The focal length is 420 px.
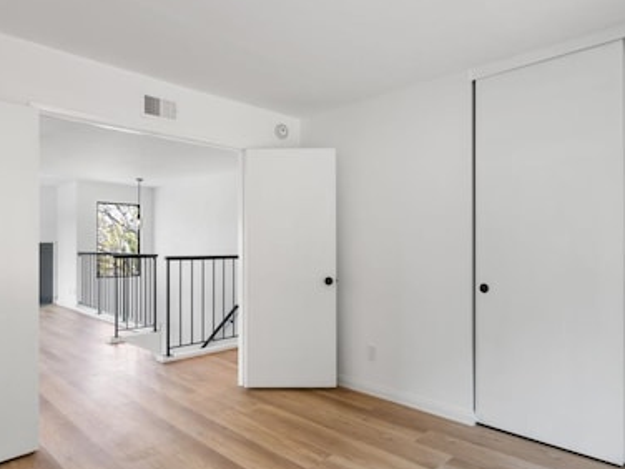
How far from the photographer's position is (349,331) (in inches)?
148

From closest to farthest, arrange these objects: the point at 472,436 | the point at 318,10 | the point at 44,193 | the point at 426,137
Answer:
the point at 318,10 → the point at 472,436 → the point at 426,137 → the point at 44,193

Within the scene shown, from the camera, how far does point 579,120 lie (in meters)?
2.52

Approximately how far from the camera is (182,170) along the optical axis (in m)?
7.19

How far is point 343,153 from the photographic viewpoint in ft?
12.6

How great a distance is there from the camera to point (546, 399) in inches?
102

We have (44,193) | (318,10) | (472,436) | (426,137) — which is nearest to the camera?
(318,10)

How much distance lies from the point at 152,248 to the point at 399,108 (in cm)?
764

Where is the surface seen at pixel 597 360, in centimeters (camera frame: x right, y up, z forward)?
(168, -74, 240)

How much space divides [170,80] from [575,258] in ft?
10.1

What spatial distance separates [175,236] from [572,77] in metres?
7.71

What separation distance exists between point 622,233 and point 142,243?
9005 millimetres

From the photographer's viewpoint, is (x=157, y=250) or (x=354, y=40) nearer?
(x=354, y=40)

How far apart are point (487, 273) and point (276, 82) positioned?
2.11 m

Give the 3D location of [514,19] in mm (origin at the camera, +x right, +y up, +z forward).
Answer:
(1119, 1179, 2327)

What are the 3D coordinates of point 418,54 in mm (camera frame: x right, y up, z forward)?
(700, 1173, 2779)

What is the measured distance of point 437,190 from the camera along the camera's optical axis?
124 inches

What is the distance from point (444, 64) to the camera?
9.62ft

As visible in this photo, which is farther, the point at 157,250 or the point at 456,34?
the point at 157,250

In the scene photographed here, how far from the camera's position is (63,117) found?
2.84m

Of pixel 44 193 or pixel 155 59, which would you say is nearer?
pixel 155 59

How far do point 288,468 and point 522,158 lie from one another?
240cm

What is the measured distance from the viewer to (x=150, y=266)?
870 cm
